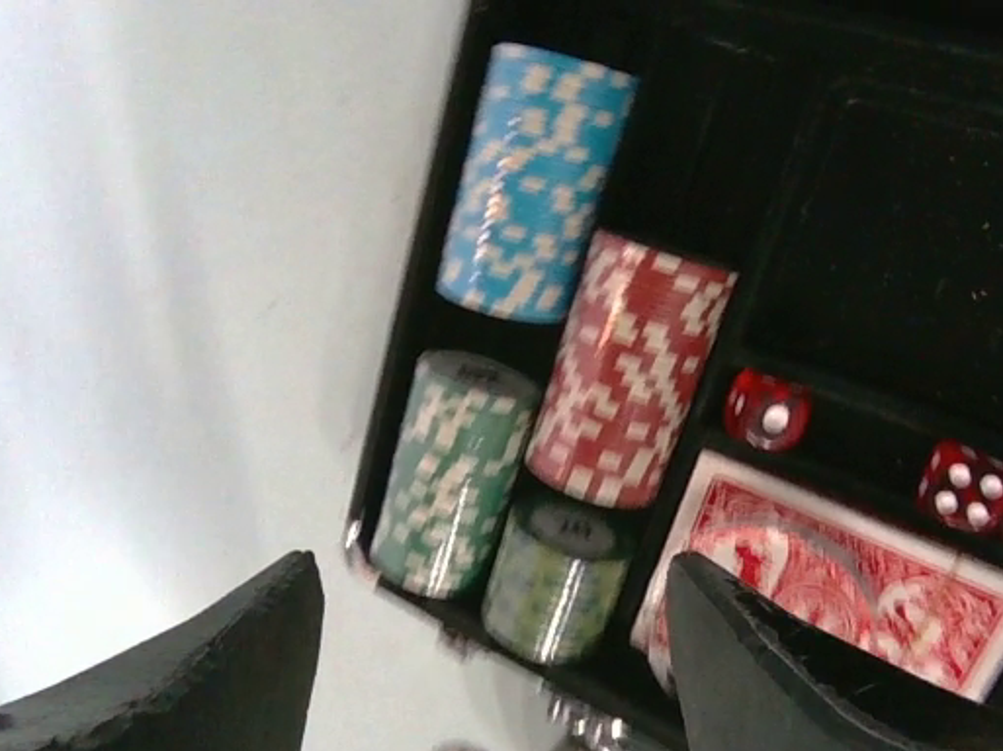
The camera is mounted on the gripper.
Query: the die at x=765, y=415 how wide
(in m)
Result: It's about 0.021 m across.
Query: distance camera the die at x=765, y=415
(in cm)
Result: Around 22.5 cm.
